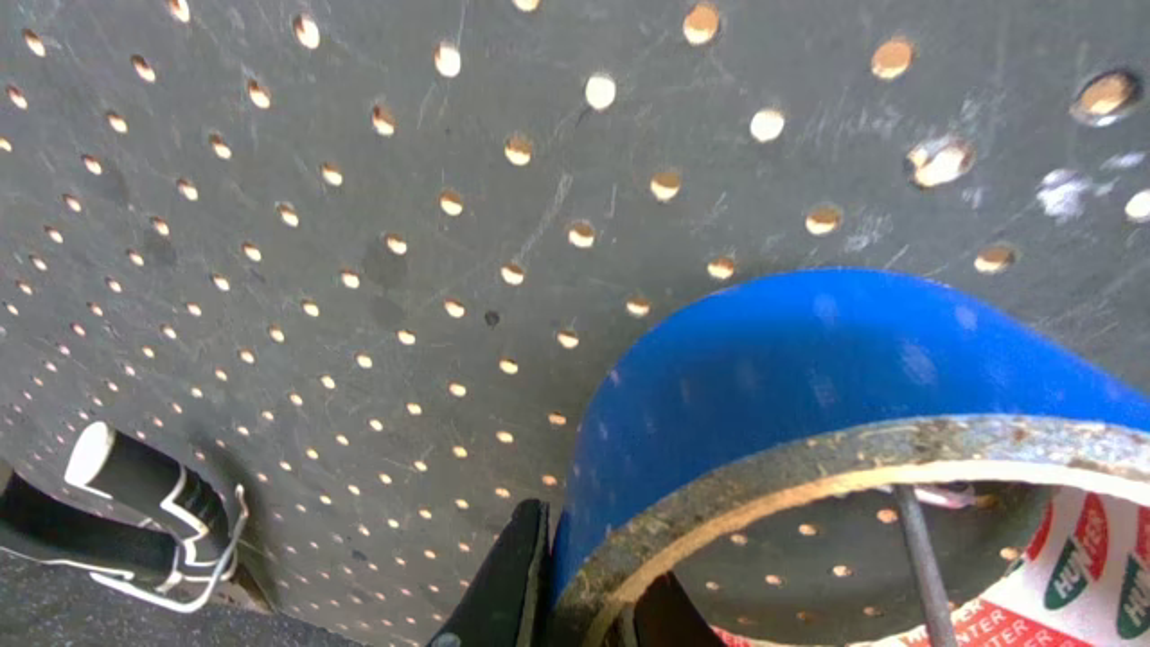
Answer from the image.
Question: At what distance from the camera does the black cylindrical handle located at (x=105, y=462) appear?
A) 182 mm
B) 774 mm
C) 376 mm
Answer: A)

